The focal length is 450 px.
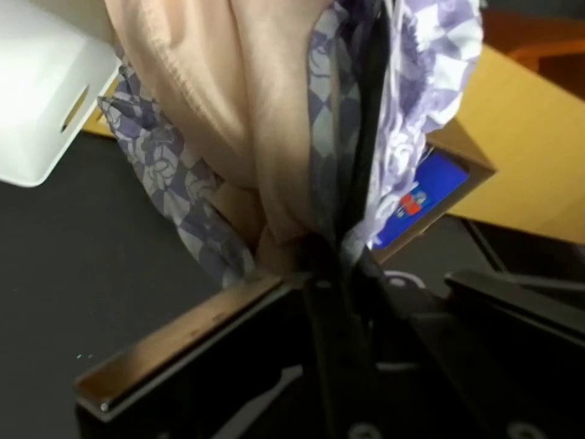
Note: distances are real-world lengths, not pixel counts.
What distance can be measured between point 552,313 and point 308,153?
8.0cm

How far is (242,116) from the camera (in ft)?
0.486

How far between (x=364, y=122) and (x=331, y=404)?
91 millimetres

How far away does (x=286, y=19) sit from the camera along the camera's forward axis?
0.457 ft

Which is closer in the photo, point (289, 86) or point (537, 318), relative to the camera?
point (537, 318)

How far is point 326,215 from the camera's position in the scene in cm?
15.1

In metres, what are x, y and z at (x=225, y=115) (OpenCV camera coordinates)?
(-0.022, -0.034, 0.147)

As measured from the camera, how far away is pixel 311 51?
14.0 cm

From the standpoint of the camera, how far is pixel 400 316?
112mm

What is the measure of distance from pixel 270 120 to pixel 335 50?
0.096ft

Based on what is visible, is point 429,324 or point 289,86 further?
point 289,86

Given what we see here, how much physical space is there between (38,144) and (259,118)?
66.4cm

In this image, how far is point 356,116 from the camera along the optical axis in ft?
0.470

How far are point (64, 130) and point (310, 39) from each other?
62.1 cm

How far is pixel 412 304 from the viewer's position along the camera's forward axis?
12.1cm

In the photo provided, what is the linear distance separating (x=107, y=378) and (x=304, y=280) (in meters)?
0.061

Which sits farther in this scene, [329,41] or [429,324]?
[329,41]

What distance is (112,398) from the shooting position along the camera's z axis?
0.081 metres

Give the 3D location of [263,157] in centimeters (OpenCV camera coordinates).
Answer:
(-1.0, -2.0, 14.5)

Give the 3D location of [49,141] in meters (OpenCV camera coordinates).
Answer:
(-0.375, -0.121, 0.667)

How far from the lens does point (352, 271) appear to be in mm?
147
